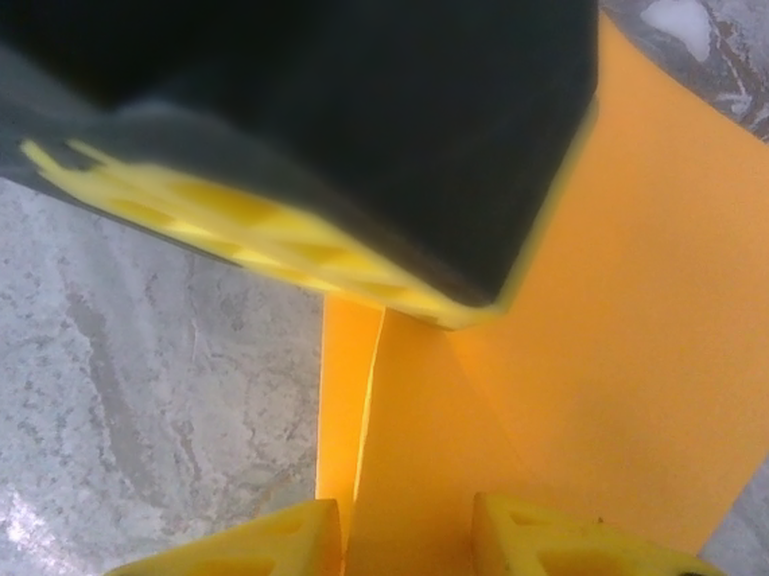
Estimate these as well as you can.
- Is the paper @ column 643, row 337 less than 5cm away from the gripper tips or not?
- Nope
